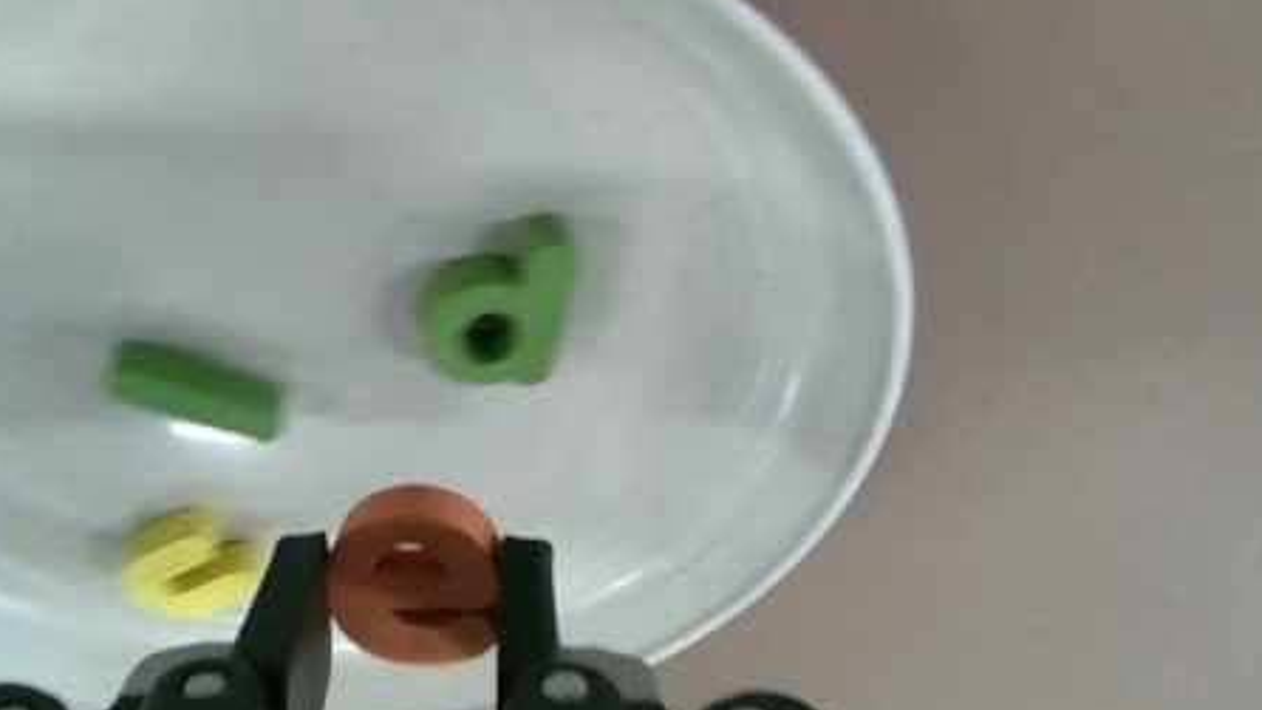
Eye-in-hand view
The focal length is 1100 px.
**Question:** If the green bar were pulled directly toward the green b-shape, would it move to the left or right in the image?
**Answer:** Right.

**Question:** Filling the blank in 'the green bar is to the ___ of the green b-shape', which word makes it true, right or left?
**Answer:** Left.

